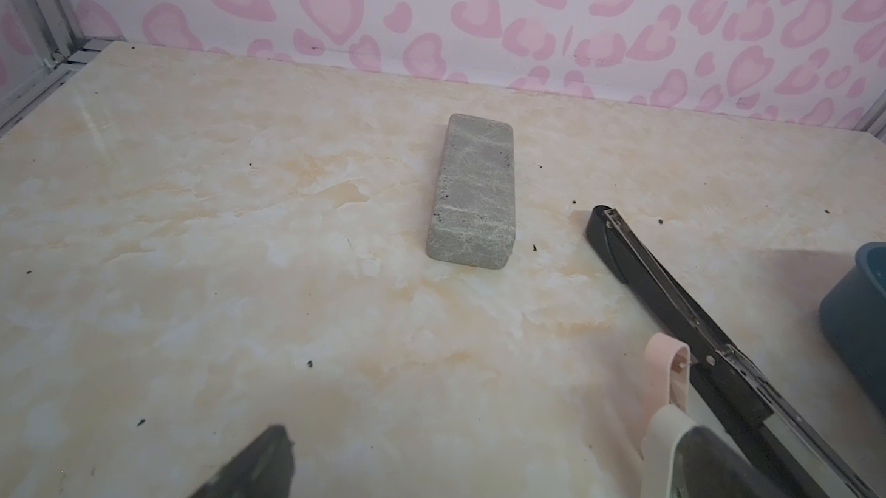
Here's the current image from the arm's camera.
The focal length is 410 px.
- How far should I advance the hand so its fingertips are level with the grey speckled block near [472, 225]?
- about 208 millimetres
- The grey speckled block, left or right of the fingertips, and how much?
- left by 5 millimetres
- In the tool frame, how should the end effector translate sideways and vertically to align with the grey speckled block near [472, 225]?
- left by 5 millimetres, down by 55 millimetres
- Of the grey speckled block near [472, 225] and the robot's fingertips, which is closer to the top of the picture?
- the grey speckled block near [472, 225]
